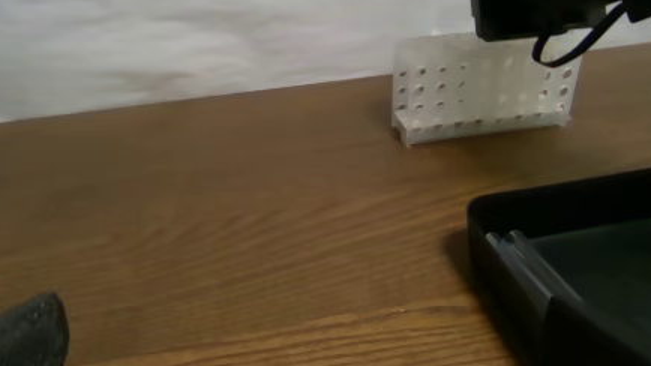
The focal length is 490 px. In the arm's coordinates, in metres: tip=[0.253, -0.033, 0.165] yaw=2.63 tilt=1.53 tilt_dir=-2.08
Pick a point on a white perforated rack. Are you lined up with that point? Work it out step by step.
White perforated rack: pixel (471, 84)
Going straight down, the gripper lands: below the picture
Gap right in the picture ≈ 0.147 m
Gap up in the picture ≈ 0.381 m
Picture right, in the arm's axes = (cos(yaw), sin(yaw)) = (cos(2.63), sin(2.63)) = (-0.872, 0.490)
Picture up, in the arm's axes = (-sin(yaw), cos(yaw)) = (-0.490, -0.872)
Move = gap right · picture right + gap up · picture up = 0.147 · (-0.872, 0.490) + 0.381 · (-0.490, -0.872) = (-0.315, -0.260) m
Goal = tip + move = (0.253, -0.033) + (-0.315, -0.260) = (-0.062, -0.293) m
Length of the move = √((-0.315)² + (-0.260)²) = 0.408 m
Lined up (within 0.02 m)? 0.408 ≥ 0.02, so no
